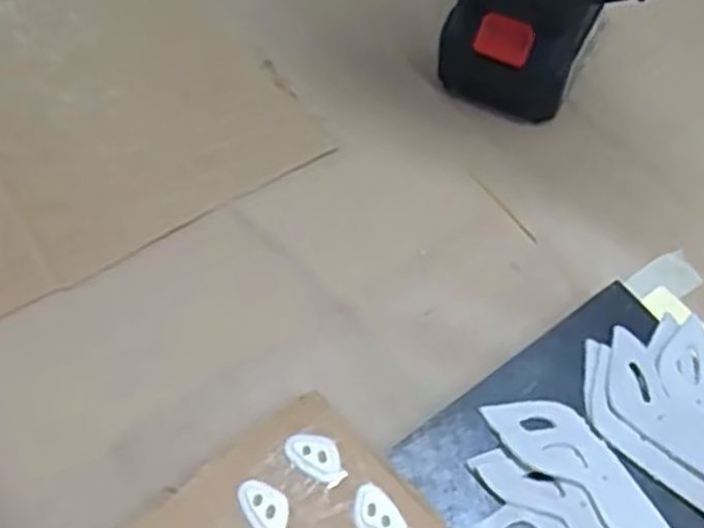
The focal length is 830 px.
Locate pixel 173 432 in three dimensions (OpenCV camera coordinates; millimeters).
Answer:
(-80, 75, 380)

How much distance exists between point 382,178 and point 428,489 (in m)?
0.178

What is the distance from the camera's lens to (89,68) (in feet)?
1.588

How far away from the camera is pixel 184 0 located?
1.695ft

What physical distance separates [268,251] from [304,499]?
135mm

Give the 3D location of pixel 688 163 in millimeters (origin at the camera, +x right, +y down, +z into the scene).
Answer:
(190, -57, 458)

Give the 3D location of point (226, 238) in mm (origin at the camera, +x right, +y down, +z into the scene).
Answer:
(-65, -14, 432)

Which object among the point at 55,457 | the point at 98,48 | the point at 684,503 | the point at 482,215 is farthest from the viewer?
the point at 98,48

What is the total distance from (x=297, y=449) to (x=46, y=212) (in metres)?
0.194

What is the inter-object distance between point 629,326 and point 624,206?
0.091 metres

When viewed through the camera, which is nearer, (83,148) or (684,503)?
(684,503)

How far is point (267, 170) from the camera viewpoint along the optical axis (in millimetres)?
453

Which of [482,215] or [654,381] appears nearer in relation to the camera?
[654,381]

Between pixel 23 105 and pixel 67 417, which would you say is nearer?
pixel 67 417

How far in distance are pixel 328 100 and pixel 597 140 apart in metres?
0.158

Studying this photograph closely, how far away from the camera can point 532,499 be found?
340 millimetres

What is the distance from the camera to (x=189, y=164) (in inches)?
18.00

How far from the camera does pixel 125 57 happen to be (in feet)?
1.609

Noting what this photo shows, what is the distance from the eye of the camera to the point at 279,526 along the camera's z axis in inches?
13.23

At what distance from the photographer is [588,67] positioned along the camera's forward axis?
1.599 ft

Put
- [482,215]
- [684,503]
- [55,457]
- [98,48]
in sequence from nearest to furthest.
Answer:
1. [684,503]
2. [55,457]
3. [482,215]
4. [98,48]

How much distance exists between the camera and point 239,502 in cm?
34.0

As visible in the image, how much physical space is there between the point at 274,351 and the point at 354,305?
0.045 metres
